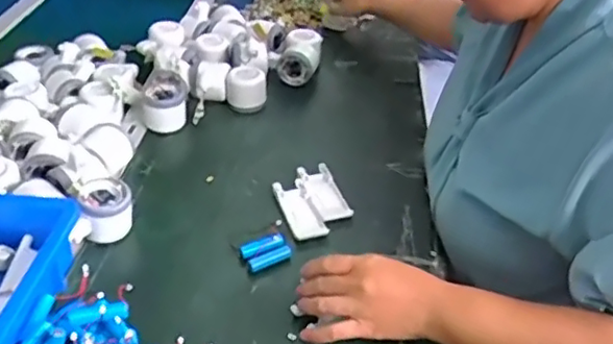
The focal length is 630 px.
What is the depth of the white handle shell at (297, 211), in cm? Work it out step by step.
Edges: (278, 182), (314, 238)
Physical span: about 8.0 cm
Apparent span = sqrt((314 - 278)^2 + (238 - 182)^2) = 67 px
Depth = focal length * physical span / apparent span = 630 * 8.0 / 67 = 75.2 cm
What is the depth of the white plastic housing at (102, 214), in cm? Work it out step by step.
Edges: (104, 177), (104, 244)
Physical span: about 7.4 cm
Apparent span = 244 - 177 = 67 px
Depth = focal length * physical span / apparent span = 630 * 7.4 / 67 = 69.6 cm
